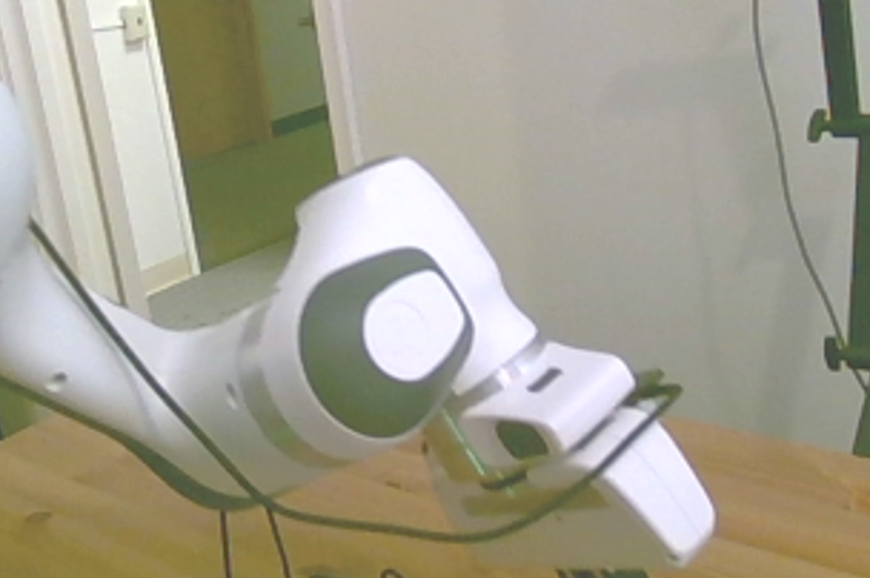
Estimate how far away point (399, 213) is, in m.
0.598
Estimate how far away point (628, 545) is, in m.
0.583
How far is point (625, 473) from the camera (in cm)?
55.7
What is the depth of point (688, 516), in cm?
56.2
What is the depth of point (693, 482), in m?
0.571
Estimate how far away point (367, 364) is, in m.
0.521
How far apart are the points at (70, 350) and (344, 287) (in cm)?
13.9
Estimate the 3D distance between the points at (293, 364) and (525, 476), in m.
0.165
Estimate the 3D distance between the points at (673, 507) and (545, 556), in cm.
11.7
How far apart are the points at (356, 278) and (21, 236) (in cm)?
15.5
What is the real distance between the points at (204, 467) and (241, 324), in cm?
7.9
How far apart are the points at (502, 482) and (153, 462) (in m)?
0.188
